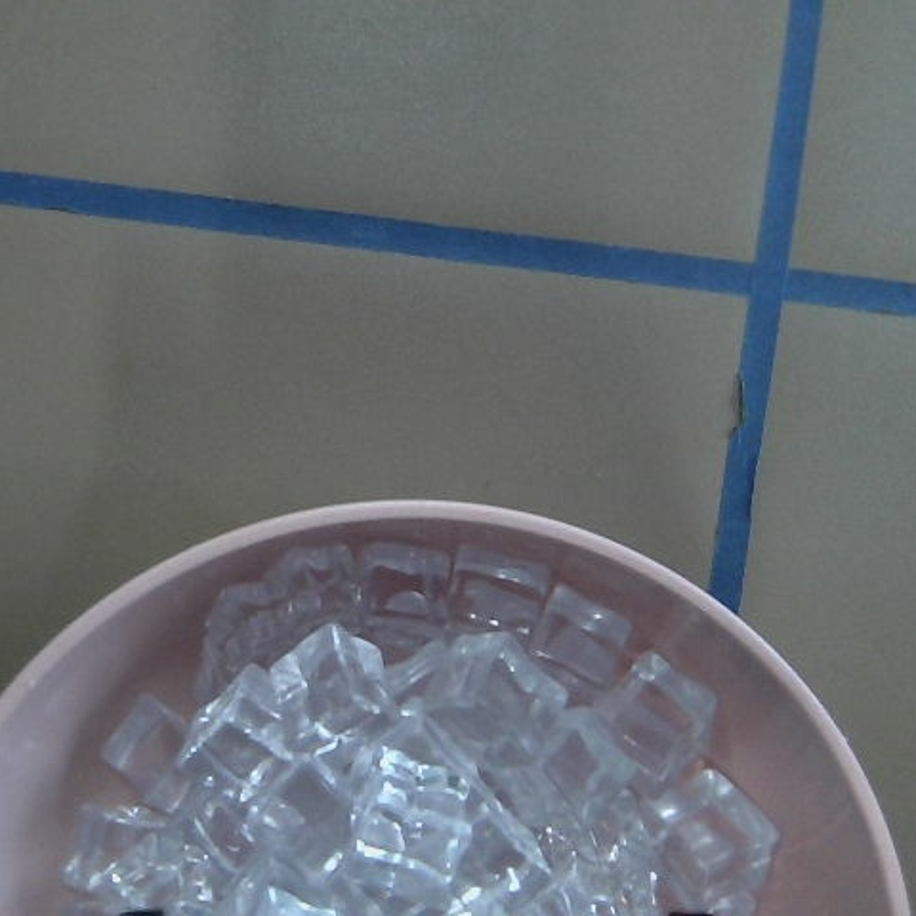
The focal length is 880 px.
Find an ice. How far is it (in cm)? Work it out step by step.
Position in the image: (659, 714)
Endpoints: (618, 684), (694, 760)
Size in the image = sqrt((694 - 618)^2 + (760 - 684)^2) = 107 px
Actual size ≈ 2.6 cm
Depth = focal length * actual size / size in the image = 880 * 2.6 / 107 = 21.4 cm
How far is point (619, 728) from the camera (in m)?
0.211
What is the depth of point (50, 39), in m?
0.263
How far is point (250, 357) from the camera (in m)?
0.267
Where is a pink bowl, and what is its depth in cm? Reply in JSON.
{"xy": [0, 825], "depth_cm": 19.8}
